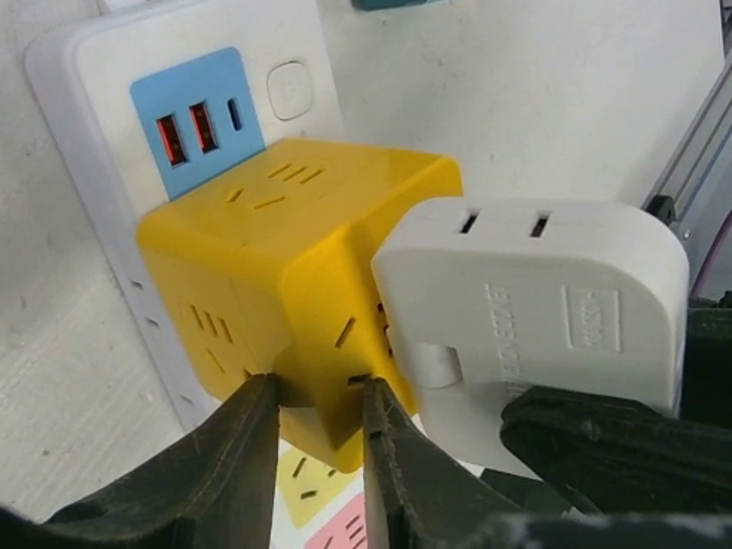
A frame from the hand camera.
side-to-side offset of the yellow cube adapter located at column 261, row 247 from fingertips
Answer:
left: 1 centimeter
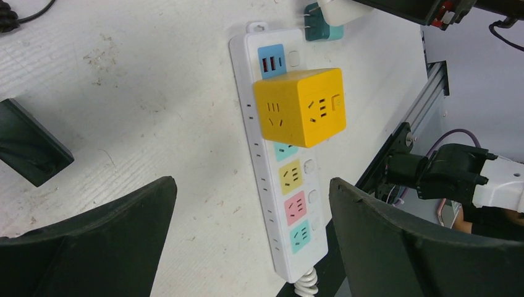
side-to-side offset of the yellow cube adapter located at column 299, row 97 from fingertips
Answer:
right: 4 centimeters
